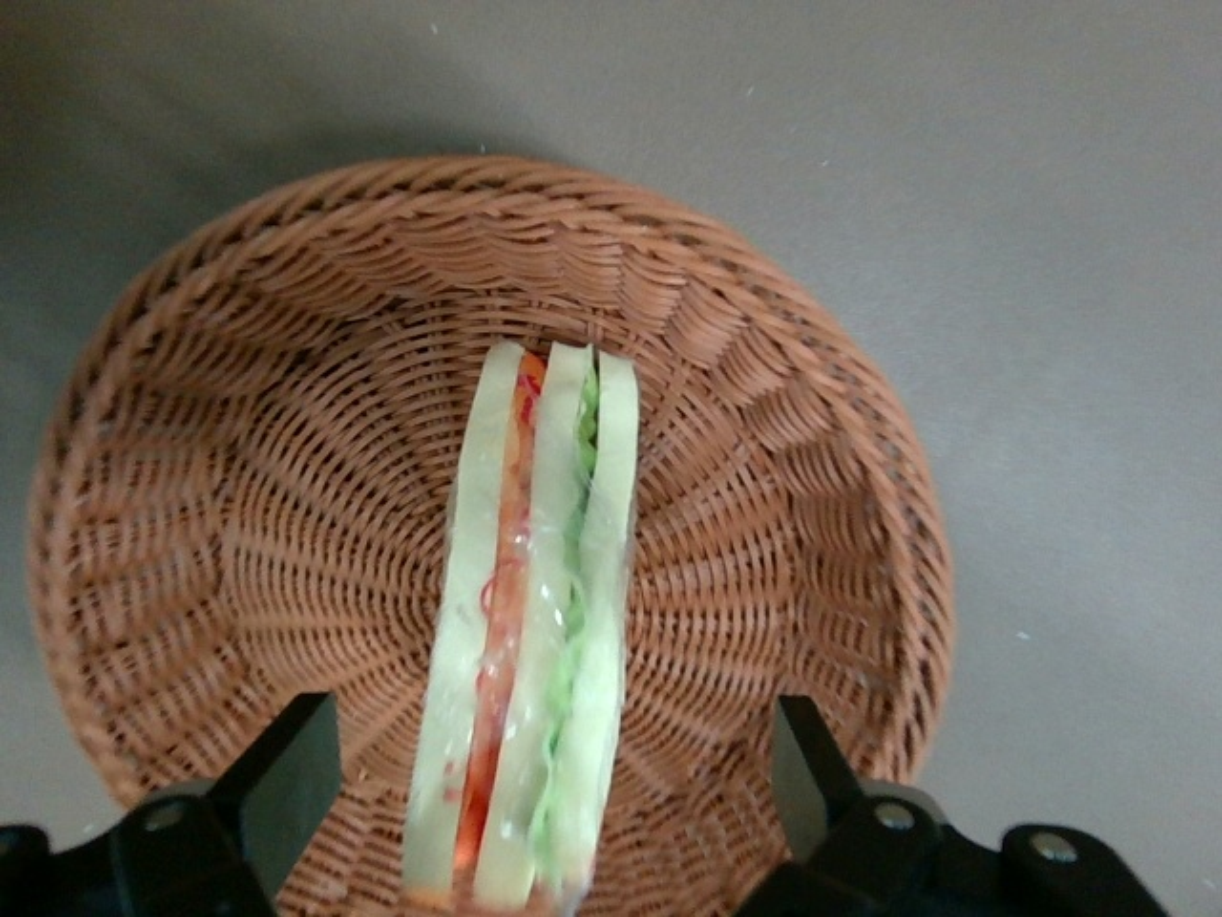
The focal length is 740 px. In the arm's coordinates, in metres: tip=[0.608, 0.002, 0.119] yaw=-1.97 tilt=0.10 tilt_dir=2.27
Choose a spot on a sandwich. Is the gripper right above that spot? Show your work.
Sandwich: pixel (537, 633)
Where the gripper would land: (575, 632)
Offset right in the picture ≈ -0.010 m
Offset up in the picture ≈ 0.000 m
Picture right, in the arm's axes = (cos(yaw), sin(yaw)) = (cos(-1.97), sin(-1.97)) = (-0.389, -0.921)
Picture up, in the arm's axes = (-sin(yaw), cos(yaw)) = (0.921, -0.389)
Move = offset right × picture right + offset up × picture up = -0.010 × (-0.389, -0.921) + 0.000 × (0.921, -0.389) = (0.004, 0.009) m
Target = tip + move = (0.608, 0.002) + (0.004, 0.009) = (0.612, 0.011) m
Length of the move = √(0.004² + 0.009²) = 0.010 m
Lined up (within 0.02 m)? 0.010 < 0.02, so yes
